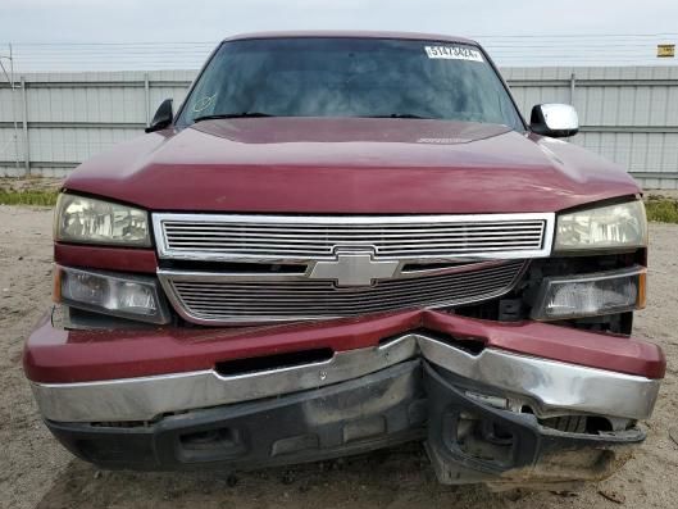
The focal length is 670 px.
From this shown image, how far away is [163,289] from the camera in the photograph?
6.23 feet

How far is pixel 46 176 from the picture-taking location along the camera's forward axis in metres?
18.1

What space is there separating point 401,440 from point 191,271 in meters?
0.79

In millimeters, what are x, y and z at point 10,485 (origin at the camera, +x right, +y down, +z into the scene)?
(-1227, 863, 2558)

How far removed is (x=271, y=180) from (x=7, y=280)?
4.66 meters

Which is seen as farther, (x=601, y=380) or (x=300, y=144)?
(x=300, y=144)

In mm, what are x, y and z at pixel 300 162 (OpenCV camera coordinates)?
(-109, -262, 1917)

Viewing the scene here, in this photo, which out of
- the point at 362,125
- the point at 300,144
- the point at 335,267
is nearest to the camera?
the point at 335,267

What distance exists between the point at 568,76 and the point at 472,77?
13186 millimetres

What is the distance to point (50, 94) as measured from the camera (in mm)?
17702

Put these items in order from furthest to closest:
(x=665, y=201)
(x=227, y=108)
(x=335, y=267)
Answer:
(x=665, y=201) > (x=227, y=108) > (x=335, y=267)

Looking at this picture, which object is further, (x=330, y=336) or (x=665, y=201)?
(x=665, y=201)

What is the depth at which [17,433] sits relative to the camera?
2.98m

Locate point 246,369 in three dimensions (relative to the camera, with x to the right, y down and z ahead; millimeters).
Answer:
(-251, 314, 1840)

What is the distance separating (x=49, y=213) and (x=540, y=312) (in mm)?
9595

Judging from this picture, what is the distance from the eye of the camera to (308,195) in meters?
1.81

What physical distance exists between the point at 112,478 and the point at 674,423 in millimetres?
2406

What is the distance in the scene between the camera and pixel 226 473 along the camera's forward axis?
259 centimetres

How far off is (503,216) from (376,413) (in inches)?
25.9

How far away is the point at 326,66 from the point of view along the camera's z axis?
3.29m

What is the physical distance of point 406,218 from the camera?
5.96 ft

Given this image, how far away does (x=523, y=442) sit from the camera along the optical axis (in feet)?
5.96

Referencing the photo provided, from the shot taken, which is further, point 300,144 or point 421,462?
point 421,462
